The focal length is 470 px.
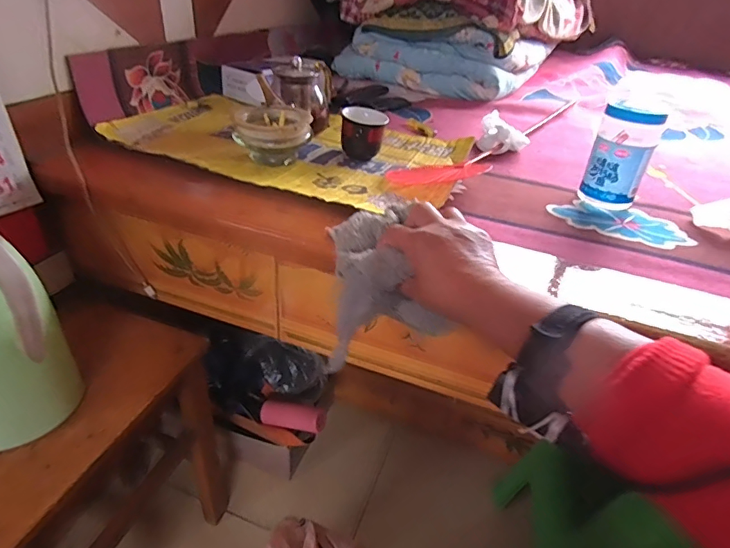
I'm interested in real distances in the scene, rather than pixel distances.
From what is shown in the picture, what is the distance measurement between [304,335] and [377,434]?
57.0 cm

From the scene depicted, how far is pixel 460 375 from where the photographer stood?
21.88 inches

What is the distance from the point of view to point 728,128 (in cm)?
112.9

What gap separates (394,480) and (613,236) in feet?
2.279

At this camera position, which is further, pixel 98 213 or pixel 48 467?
pixel 98 213

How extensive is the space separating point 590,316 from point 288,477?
834 mm

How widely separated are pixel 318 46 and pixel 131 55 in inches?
25.00

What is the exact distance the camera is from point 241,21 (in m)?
1.122

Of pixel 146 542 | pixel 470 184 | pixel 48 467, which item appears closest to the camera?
pixel 48 467

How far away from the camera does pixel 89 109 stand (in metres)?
0.683

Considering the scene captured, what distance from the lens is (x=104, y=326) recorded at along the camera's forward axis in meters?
0.634

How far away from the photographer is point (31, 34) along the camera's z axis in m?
0.568

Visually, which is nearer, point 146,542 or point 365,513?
point 146,542

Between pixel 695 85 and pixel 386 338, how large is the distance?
1447 millimetres

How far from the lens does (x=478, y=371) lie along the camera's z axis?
0.539 metres

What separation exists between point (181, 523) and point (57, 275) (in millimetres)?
522

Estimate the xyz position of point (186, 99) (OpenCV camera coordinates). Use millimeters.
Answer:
(-322, -315, 854)

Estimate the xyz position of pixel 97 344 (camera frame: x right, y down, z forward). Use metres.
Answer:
(-0.349, 0.092, 0.612)

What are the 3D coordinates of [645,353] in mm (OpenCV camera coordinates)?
(171, 49, 288)

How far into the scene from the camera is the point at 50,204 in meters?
0.655

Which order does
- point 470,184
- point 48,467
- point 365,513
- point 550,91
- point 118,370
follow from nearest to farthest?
point 48,467 < point 118,370 < point 470,184 < point 365,513 < point 550,91

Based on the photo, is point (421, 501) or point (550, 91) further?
point (550, 91)

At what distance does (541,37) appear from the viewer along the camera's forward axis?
4.458 feet
